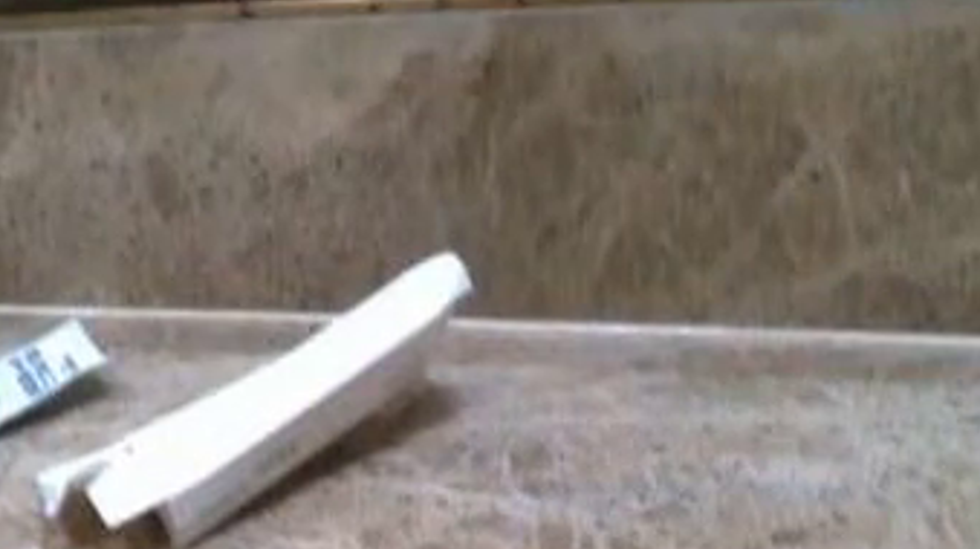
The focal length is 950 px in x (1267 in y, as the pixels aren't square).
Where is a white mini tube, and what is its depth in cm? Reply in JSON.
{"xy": [232, 443], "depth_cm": 34.7}
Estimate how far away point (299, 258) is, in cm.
51.9
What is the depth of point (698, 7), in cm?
44.4
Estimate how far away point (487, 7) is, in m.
0.466
